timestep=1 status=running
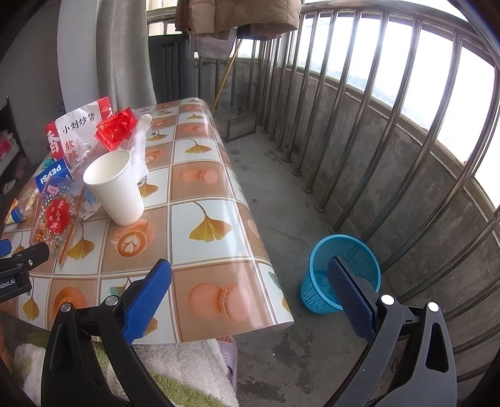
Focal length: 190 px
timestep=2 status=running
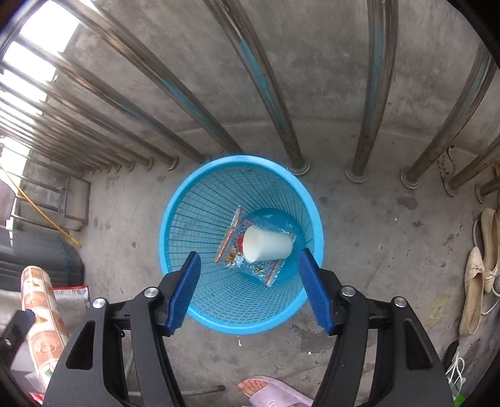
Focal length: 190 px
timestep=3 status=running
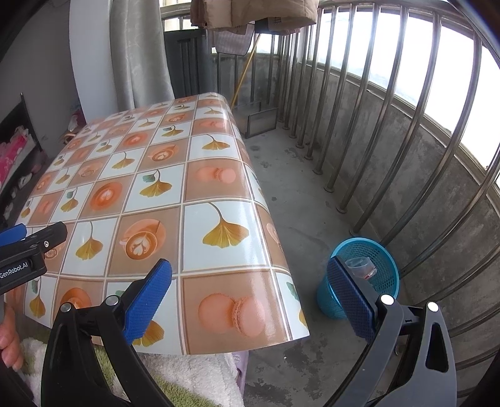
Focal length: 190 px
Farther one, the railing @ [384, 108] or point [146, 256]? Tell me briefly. the railing @ [384, 108]
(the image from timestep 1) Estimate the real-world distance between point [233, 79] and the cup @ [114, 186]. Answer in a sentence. I get 1702 millimetres.
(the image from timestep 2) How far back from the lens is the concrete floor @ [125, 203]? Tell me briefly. 737 millimetres.
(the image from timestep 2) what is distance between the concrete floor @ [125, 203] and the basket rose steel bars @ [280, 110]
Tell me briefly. Around 776 millimetres, point to point.
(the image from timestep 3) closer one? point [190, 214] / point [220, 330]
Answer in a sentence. Point [220, 330] is the nearer one.
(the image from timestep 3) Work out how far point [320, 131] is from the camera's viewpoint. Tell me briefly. About 1051 millimetres.
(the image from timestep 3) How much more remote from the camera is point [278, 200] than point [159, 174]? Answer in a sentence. The gap is 639 millimetres.
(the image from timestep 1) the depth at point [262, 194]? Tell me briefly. Roughly 1009 millimetres from the viewpoint.
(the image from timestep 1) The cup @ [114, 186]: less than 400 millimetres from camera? Yes.
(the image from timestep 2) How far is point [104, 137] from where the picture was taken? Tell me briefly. About 497 millimetres.
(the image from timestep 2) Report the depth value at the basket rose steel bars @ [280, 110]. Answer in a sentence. It's 267 millimetres away.
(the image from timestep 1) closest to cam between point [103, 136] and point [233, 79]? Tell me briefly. Point [103, 136], I think.
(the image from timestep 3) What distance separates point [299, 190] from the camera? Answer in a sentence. I'd estimate 987 millimetres.
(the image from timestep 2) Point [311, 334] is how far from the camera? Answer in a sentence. That's 358 millimetres.
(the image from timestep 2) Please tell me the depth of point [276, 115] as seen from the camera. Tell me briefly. Around 277 millimetres.
